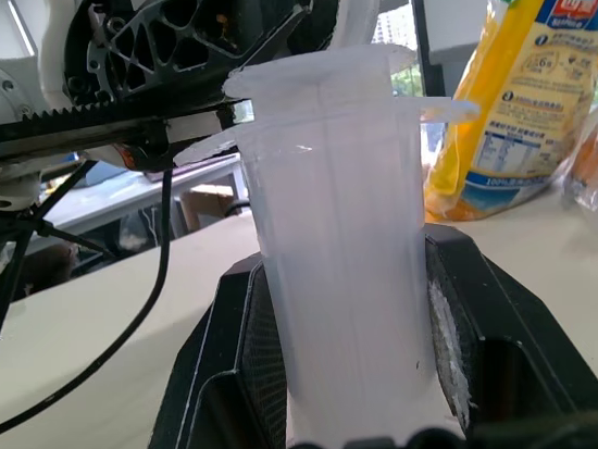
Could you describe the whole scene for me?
Black gripper jaws hold a cloudy, translucent tube-like object with flanges near its top, over a pale table. Black and white machinery with a toothed rail and a dark cable is at the left, and a yellow and blue printed package stands at the right. Behind them are another table and a bright window.
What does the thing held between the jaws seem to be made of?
Translucent plastic
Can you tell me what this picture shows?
A black robot gripper is holding a translucent white plastic piece that looks like a large syringe above a pale tabletop.
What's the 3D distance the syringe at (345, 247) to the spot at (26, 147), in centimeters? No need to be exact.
roughly 9 centimeters
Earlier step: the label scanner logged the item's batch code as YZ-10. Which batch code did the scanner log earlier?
YZ-10
